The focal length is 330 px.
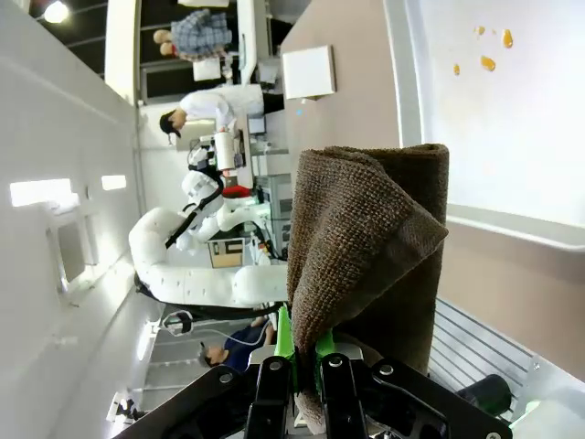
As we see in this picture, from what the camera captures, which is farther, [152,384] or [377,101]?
[152,384]

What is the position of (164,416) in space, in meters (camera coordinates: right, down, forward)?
(-0.037, 0.055, 0.080)

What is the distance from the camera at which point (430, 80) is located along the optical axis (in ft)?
1.21

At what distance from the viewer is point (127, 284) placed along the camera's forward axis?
425.7cm

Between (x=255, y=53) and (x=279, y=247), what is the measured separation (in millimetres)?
1382

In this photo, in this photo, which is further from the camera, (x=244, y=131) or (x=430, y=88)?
(x=244, y=131)

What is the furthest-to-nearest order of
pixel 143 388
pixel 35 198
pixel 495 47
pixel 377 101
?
pixel 143 388, pixel 35 198, pixel 377 101, pixel 495 47

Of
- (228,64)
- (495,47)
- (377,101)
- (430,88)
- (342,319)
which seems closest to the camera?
(342,319)

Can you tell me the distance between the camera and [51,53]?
87.94 inches

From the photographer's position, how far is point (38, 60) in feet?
6.59

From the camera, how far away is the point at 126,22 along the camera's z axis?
491.5 centimetres

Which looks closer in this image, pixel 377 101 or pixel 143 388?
pixel 377 101

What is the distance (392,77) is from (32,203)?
8.816ft

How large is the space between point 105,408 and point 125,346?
1.17 metres

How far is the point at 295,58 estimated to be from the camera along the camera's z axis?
68.6cm

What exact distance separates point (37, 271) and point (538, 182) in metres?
2.82

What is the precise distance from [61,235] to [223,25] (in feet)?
9.27

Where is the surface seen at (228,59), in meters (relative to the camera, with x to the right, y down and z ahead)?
(-0.908, -2.365, 4.325)

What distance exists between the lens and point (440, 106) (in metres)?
0.36

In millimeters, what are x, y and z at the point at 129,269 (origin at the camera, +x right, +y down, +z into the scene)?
(-2374, 636, 4448)

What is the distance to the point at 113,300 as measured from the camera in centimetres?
360.6

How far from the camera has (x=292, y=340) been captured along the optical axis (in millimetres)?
119

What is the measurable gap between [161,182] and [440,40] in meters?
6.13
